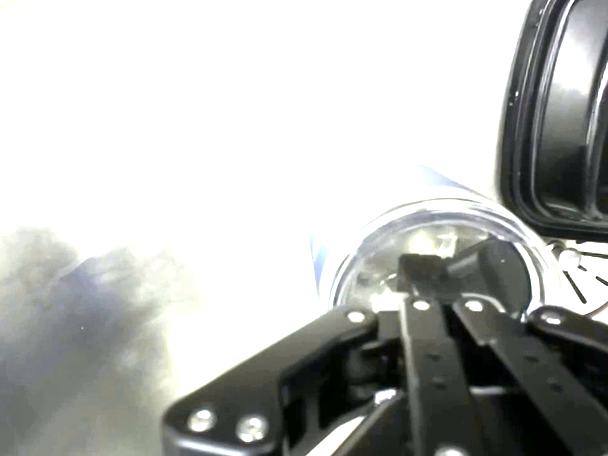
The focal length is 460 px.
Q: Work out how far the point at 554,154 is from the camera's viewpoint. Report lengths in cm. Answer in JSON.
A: {"value_cm": 23.4}
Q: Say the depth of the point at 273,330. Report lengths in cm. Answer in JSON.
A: {"value_cm": 29.7}
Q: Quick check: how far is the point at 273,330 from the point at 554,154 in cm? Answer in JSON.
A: {"value_cm": 19.3}
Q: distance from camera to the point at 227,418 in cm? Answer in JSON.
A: {"value_cm": 8.7}
